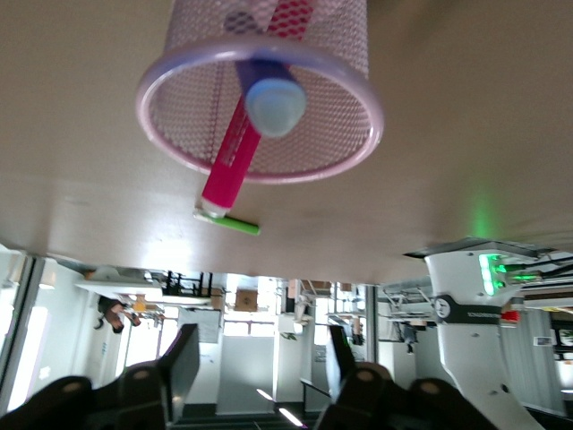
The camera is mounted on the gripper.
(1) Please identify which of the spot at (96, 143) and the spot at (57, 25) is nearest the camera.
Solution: The spot at (57, 25)
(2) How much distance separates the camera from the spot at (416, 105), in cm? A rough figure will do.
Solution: 26 cm
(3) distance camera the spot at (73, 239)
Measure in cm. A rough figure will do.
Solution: 79 cm
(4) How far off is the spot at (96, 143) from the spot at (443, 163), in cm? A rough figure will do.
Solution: 35 cm
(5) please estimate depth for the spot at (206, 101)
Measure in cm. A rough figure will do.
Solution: 15 cm
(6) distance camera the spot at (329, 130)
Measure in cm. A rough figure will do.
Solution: 15 cm
